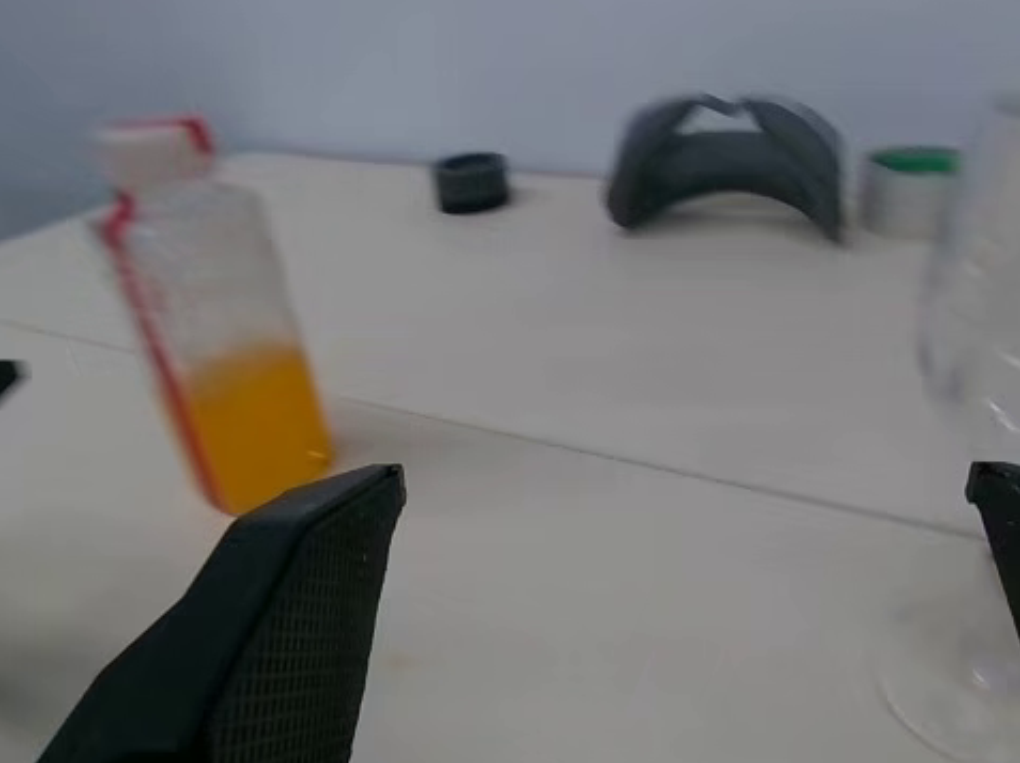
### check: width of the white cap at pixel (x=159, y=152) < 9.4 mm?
no

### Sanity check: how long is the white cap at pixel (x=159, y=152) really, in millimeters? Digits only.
38

